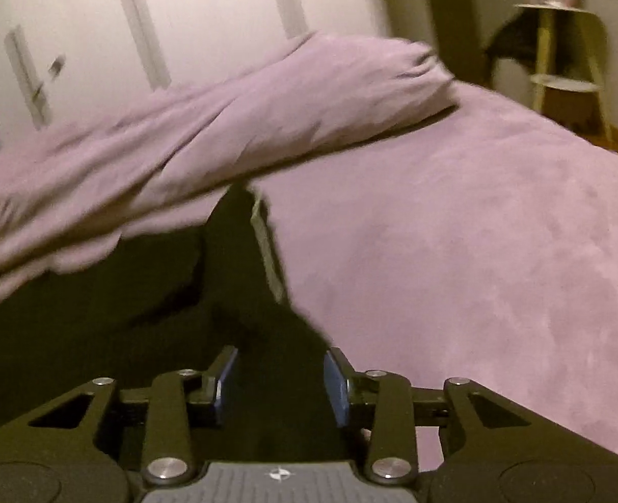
(1) What's the distance from my viewpoint to the pale stool at pixel x=565, y=60 (cm)? Just the number.
Solution: 159.6
(2) the spot at pixel x=566, y=185 further than 20 centimetres from cam
Write 1 for yes and 0 for no.
Solution: 1
(3) Camera distance of the spot at pixel x=451, y=16 (cm)? Just the number.
Solution: 248.8
(4) If I drew a straight line from the white wardrobe doors at pixel x=122, y=24 to the spot at pixel x=566, y=185, how long would it be (cm)? Just the number.
Solution: 219.4
(5) distance from camera to the white wardrobe doors at pixel x=122, y=24 (cm)? Just the number.
Solution: 166.0
(6) how far away is the rolled blanket at pixel x=183, y=157 from the camera in this shot
Use cm. Just the number.
Solution: 57.3
(7) Can you tell how far the spot at pixel x=516, y=330 is from the camera (cm)? Just the number.
Solution: 22.5
